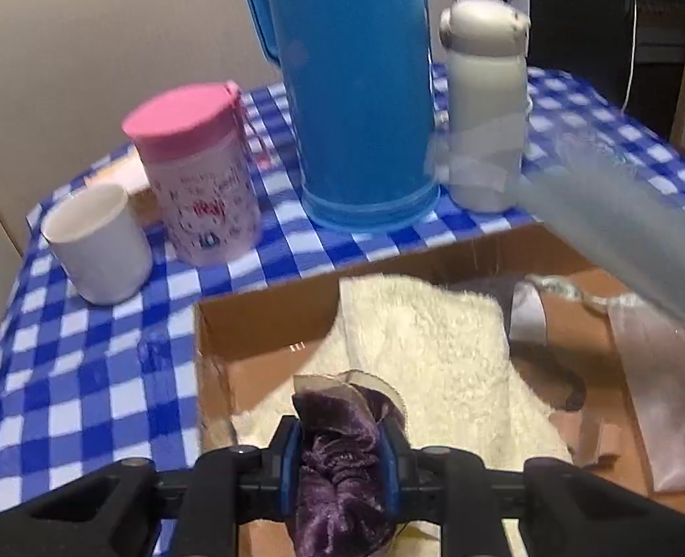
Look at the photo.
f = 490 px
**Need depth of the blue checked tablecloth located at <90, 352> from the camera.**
14.2 inches

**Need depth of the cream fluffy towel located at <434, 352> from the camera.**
9.5 inches

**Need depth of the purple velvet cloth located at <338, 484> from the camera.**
5.1 inches

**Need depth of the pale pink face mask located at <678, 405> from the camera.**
9.6 inches

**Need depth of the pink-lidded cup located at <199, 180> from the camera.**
14.5 inches

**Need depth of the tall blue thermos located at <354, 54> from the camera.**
13.0 inches

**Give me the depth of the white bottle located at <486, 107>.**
14.5 inches

